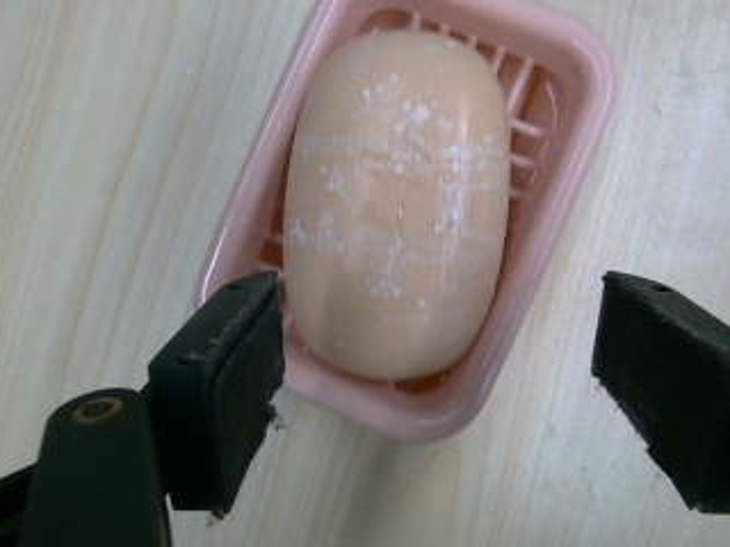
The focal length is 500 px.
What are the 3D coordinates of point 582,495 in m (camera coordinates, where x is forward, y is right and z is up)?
(0.155, 0.071, -0.072)

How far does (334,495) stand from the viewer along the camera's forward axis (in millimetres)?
165

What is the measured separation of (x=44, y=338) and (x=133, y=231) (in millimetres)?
49

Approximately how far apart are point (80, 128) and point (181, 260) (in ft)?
0.189

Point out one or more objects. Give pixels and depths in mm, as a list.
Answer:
- pink plastic dish [569,172]: 126 mm

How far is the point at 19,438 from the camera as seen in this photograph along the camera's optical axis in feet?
0.585

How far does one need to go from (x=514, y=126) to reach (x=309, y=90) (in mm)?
60

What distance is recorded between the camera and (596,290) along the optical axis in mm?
155

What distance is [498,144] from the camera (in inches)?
4.72

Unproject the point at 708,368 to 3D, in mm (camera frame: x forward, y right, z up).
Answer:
(66, 48, -13)

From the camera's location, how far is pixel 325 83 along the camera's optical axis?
0.417ft

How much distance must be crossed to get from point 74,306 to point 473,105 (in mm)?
148

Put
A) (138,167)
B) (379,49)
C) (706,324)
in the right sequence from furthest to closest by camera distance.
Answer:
(138,167)
(379,49)
(706,324)

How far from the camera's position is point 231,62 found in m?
0.169

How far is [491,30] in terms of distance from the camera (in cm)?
13.6

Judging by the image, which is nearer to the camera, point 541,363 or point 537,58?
point 537,58

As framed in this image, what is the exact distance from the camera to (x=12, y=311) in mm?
179
